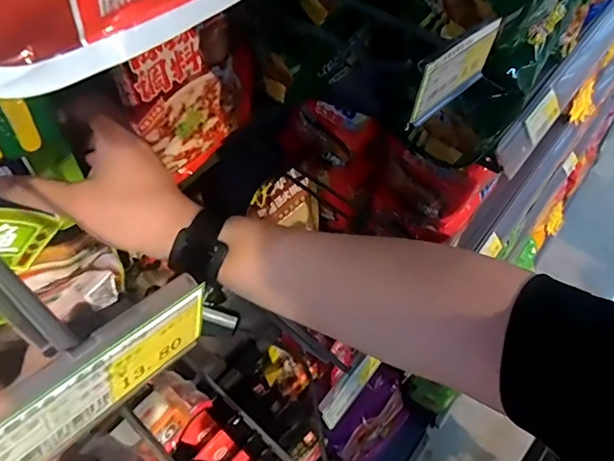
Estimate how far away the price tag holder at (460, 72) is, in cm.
27.6
